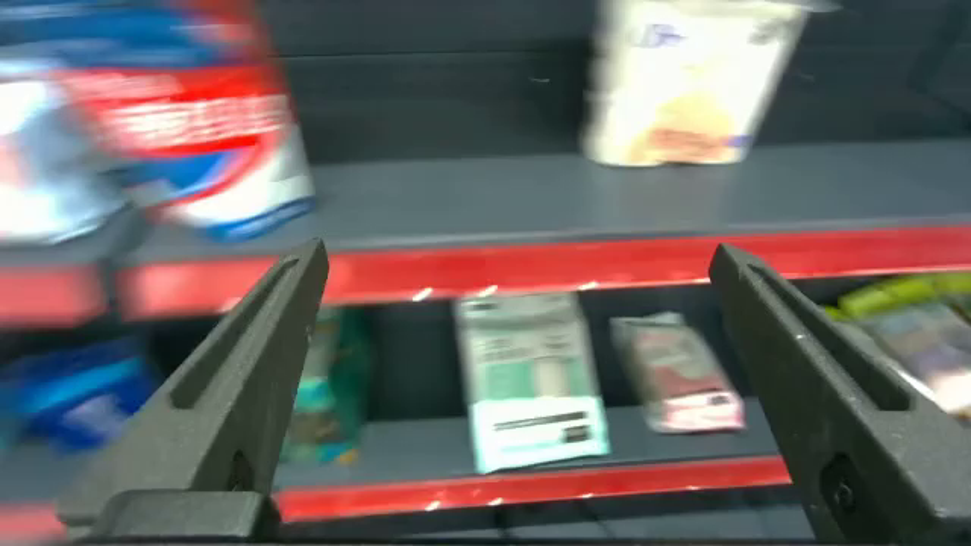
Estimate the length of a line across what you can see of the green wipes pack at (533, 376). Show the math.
Real size ~ 17.9 cm
Edges: (466, 387), (592, 368)
Apparent size = sqrt((592 - 466)**2 + (387 - 368)**2) = 127 px
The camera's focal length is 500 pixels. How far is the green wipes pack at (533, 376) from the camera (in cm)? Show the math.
Distance from the camera = focal length * real size / apparent size = 500 * 17.9 / 127 = 70.5 cm
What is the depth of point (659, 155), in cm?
48.1
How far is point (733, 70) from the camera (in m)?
0.425
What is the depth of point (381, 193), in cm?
45.8
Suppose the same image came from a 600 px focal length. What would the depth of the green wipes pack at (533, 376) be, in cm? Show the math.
Distance from the camera = focal length * real size / apparent size = 600 * 17.9 / 127 = 84.6 cm
